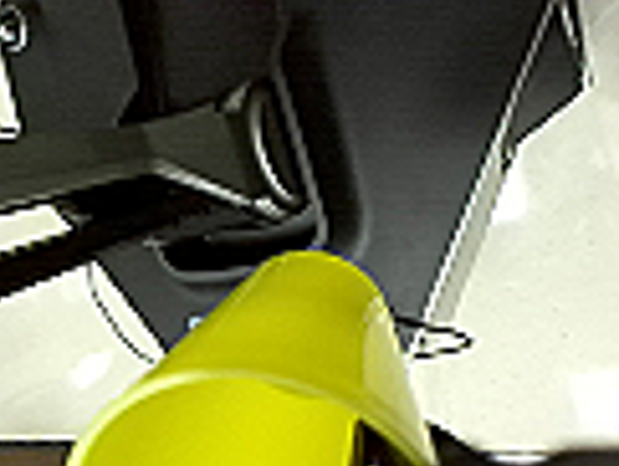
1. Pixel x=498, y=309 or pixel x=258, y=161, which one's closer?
Pixel x=258, y=161
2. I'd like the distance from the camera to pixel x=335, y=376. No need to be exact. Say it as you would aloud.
One hundred one millimetres
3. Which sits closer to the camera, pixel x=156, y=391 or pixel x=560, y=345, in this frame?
Pixel x=156, y=391
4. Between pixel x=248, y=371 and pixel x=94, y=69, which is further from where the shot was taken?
Pixel x=94, y=69
